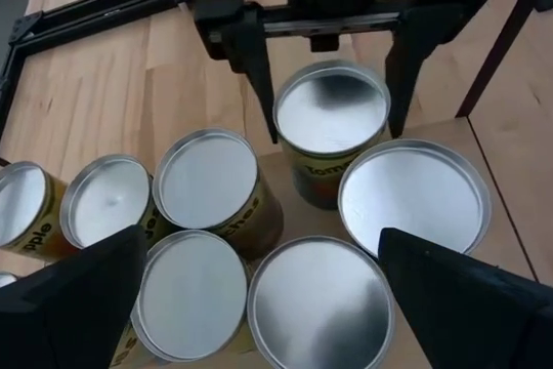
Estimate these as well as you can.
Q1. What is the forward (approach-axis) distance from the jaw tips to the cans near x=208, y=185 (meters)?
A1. ~0.092 m.

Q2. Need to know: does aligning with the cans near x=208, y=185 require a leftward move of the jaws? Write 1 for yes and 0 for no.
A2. 1

